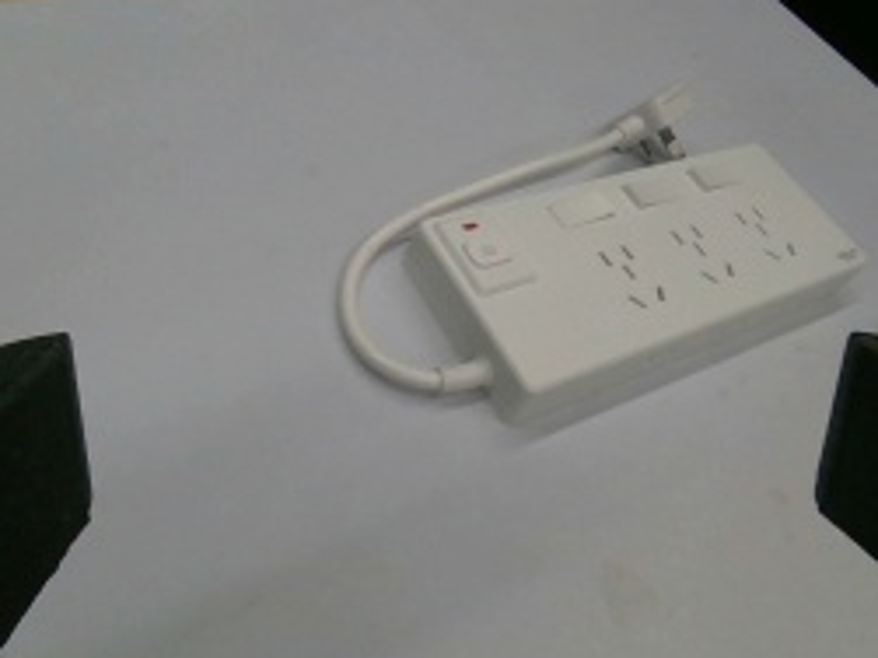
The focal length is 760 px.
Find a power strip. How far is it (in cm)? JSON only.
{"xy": [599, 281], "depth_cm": 31.1}
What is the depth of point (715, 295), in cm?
32.5
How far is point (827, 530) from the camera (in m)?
0.303
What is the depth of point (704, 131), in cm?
43.8
